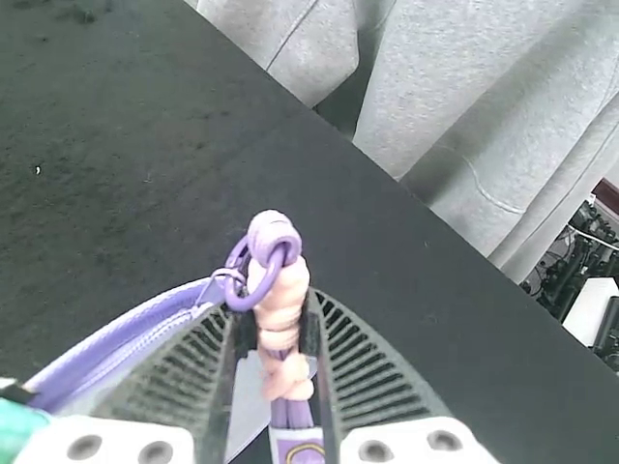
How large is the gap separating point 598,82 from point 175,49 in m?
0.48

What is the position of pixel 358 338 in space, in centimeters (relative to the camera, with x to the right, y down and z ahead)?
(1.3, 2.8, 10.9)

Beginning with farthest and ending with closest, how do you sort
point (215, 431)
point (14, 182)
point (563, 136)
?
point (563, 136)
point (14, 182)
point (215, 431)

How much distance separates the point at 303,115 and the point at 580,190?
42.0 centimetres

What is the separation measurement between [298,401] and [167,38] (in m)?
0.50

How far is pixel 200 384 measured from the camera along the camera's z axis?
0.312 ft

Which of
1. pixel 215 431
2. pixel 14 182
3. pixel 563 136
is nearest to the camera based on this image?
pixel 215 431

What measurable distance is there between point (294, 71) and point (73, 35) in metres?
0.26

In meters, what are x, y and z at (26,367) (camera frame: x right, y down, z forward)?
(-0.200, 0.101, 0.318)

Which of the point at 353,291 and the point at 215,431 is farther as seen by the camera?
the point at 353,291

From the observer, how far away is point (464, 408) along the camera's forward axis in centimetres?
37.6

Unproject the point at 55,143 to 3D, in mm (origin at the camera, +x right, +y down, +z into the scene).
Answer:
(-232, -79, 413)

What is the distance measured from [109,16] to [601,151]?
2.074 feet

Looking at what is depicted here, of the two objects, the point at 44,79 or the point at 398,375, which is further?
the point at 44,79

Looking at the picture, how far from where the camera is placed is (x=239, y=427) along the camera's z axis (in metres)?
0.33

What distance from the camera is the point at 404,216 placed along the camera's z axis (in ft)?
1.51

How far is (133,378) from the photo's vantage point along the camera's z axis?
0.09 metres

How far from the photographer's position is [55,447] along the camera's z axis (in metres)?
0.07

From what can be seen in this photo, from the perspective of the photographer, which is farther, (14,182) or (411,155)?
(411,155)

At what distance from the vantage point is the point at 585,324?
3.504ft

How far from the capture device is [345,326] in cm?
11.9

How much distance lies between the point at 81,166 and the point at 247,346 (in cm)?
34.5

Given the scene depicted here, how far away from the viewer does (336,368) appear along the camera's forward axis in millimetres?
100
